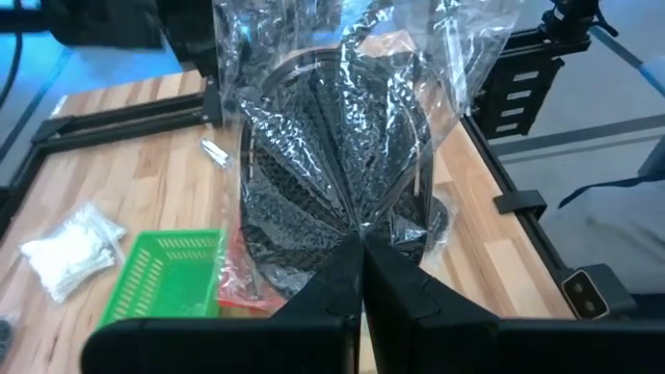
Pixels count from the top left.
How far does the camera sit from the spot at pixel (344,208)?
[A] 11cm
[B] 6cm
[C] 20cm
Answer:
A
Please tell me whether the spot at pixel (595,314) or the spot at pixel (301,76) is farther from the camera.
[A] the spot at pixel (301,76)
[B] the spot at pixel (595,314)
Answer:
B
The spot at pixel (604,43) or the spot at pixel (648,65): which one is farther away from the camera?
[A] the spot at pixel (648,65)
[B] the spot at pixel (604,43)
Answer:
B
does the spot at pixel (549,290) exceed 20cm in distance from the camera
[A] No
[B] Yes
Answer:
B
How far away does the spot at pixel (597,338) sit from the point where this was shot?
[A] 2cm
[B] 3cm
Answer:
B
